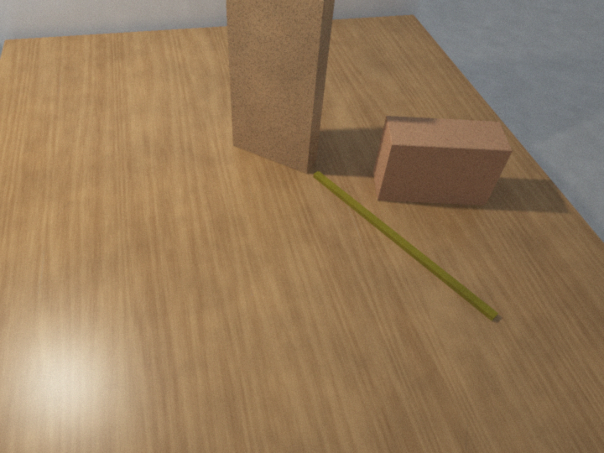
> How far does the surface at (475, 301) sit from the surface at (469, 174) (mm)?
147 mm
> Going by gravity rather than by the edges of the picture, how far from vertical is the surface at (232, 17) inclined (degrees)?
0°
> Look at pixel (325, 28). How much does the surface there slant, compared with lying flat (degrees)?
90°
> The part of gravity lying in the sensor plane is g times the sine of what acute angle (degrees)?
41°
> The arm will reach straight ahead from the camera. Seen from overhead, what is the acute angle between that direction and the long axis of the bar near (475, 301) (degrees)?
46°
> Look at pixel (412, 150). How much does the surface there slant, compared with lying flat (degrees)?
89°
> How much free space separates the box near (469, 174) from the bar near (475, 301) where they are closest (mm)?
24 mm
